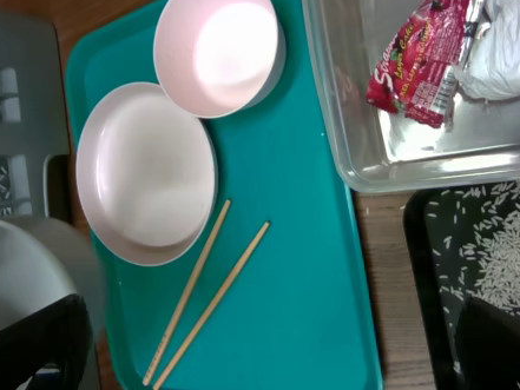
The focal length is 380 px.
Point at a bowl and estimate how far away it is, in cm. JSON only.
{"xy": [218, 38], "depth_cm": 35.5}
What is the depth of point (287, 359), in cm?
34.7
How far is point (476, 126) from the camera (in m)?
0.272
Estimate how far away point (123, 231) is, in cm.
42.0
